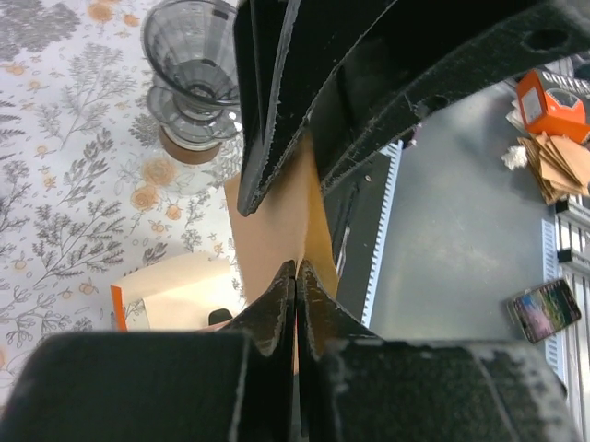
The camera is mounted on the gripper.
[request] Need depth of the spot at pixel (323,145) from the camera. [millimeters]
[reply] about 145 millimeters
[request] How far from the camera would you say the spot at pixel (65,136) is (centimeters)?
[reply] about 42.7 centimeters
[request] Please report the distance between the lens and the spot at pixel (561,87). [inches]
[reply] about 29.5 inches
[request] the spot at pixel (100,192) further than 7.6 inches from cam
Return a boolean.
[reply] true
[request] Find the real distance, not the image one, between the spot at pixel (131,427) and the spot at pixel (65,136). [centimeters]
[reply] about 49.3 centimeters
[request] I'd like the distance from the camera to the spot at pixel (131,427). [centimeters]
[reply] about 2.9 centimeters
